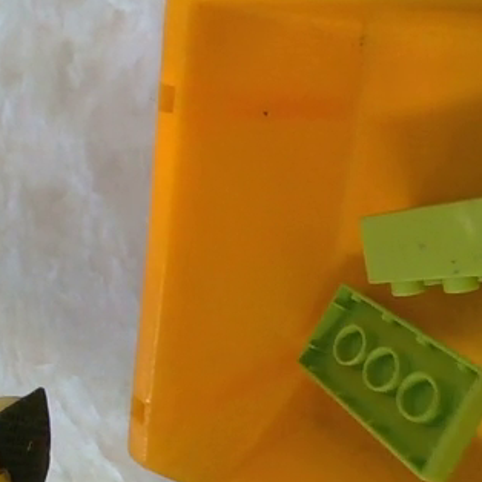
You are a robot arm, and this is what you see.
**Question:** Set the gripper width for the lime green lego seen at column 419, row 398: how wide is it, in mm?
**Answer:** 33 millimeters

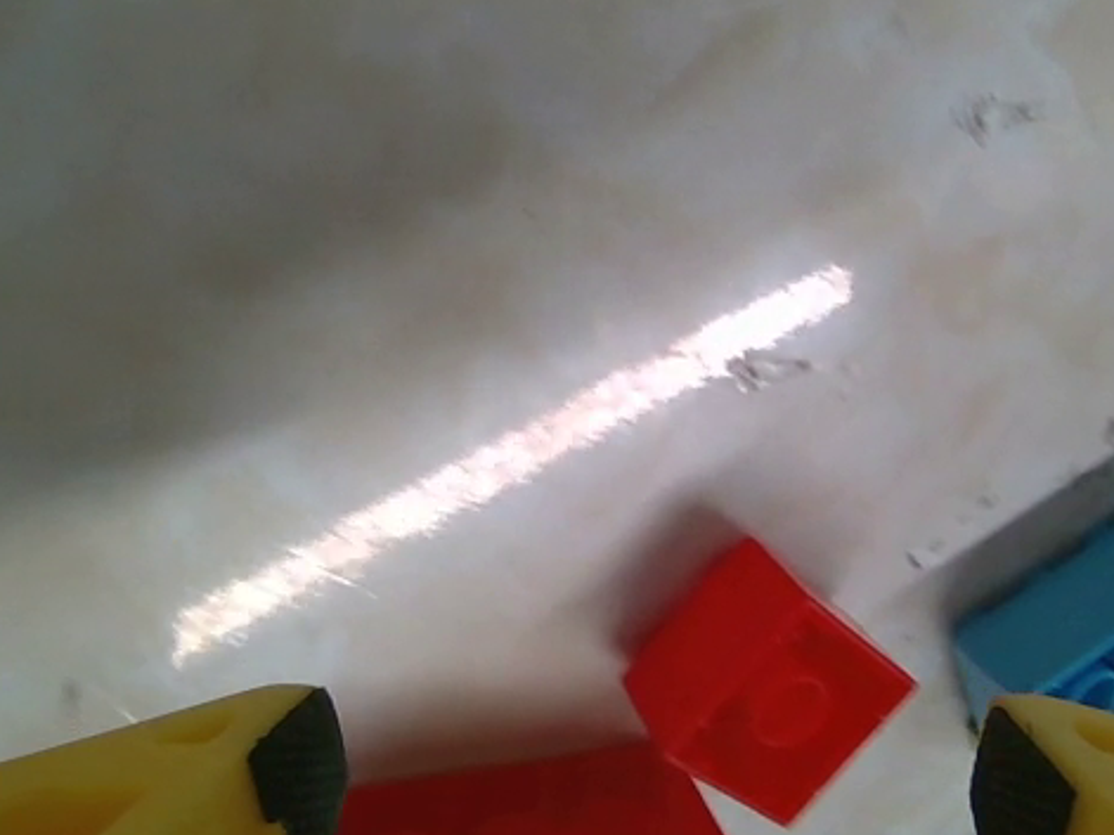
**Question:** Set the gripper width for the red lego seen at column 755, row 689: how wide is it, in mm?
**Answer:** 36 millimeters

